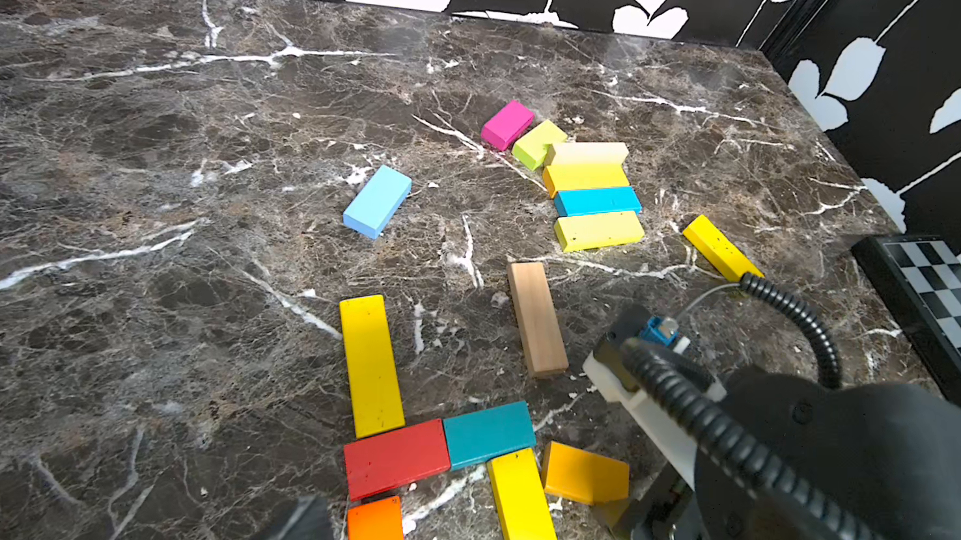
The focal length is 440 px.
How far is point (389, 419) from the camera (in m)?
0.280
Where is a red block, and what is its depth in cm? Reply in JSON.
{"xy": [394, 458], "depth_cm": 27.0}
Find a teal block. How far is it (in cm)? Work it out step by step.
Location: (489, 432)
Opposite edges: (447, 445), (531, 424)
Size in pixels = √((531 − 447)² + (445 − 424)²) = 87 px
Physical size ≈ 5.9 cm
Depth = focal length × physical size ÷ size in pixels = 440 × 5.9 ÷ 87 = 29.8 cm
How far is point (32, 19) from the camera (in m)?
0.364
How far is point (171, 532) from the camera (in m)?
0.233
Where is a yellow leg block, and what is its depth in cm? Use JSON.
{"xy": [531, 539], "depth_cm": 27.1}
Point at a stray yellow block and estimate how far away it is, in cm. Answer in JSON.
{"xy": [720, 246], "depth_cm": 46.5}
